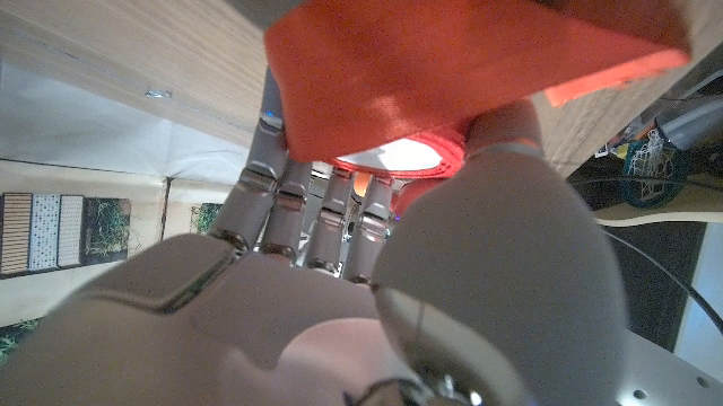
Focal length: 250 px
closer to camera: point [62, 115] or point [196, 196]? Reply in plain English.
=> Closer: point [62, 115]
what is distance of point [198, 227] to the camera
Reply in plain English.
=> Estimated at 68.6 centimeters.
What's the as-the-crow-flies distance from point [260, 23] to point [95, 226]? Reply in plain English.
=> I get 61.3 centimeters.
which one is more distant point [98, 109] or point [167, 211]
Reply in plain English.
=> Point [167, 211] lies farther out.
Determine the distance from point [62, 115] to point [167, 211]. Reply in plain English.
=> It comes to 24.4 centimeters.
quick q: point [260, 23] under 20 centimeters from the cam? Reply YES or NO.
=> YES.
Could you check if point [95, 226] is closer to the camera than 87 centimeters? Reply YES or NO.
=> YES.
